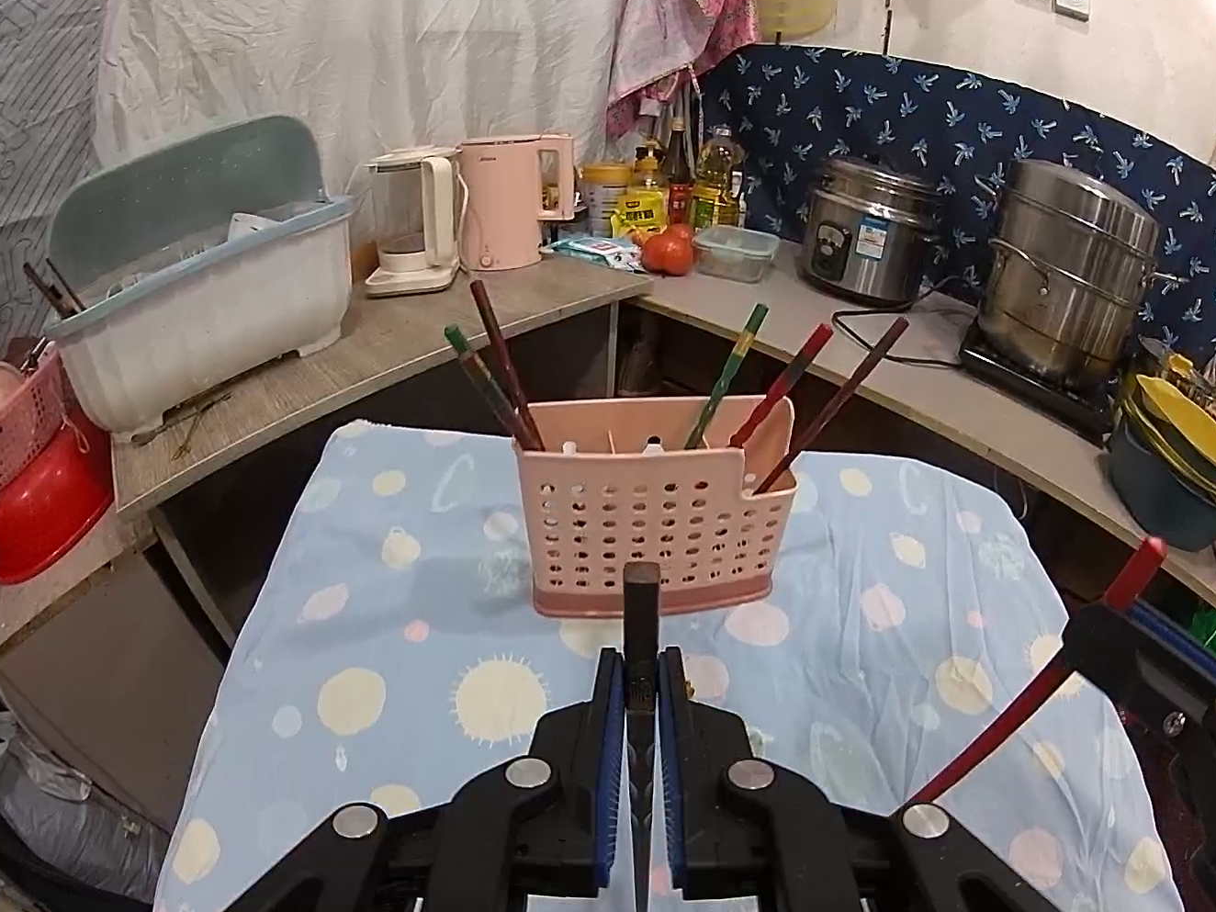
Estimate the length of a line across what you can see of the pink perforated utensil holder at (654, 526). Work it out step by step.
Physical span ≈ 18.1 cm
Edges: (524, 513), (794, 497)
Span in pixels = √((794 - 524)² + (513 - 497)²) = 270 px
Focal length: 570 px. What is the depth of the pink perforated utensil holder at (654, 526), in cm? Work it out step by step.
Depth = focal length · physical span / span in pixels = 570 · 18.1 / 270 = 38.2 cm
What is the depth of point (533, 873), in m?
0.066
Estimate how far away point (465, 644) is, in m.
0.389
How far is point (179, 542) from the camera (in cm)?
49.7
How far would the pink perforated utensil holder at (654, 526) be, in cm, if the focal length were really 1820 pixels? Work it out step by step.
Depth = focal length · physical span / span in pixels = 1820 · 18.1 / 270 = 122.0 cm
